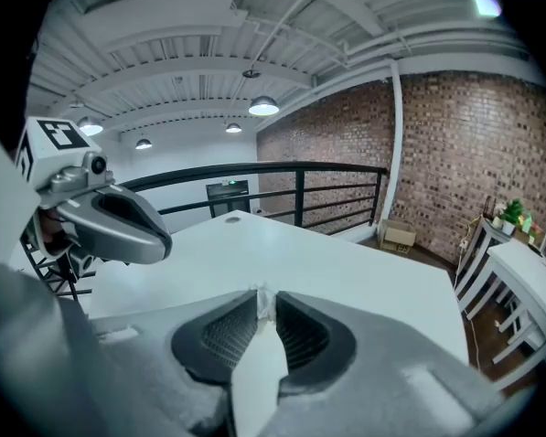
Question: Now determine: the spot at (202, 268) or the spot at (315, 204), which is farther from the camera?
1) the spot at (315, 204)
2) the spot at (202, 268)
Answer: 1

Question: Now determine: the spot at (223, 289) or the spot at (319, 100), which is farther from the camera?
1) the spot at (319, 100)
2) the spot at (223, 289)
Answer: 1

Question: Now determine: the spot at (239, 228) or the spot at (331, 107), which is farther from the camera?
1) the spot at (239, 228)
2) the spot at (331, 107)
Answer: 2

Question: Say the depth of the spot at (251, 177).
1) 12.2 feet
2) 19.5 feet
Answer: 2

